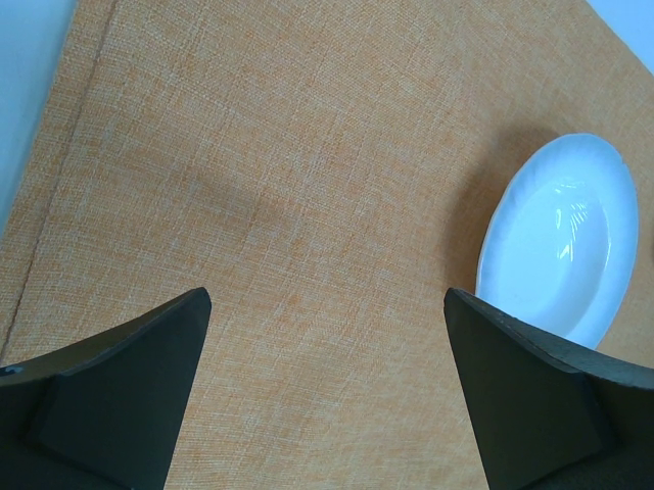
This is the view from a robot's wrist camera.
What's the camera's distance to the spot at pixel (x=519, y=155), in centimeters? Roughly 28.4 centimeters.
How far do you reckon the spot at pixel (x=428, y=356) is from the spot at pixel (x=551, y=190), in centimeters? 14.4 centimeters
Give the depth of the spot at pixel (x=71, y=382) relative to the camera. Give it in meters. The spot at pixel (x=71, y=382) sits about 0.070 meters away.
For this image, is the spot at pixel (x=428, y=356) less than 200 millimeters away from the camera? Nope
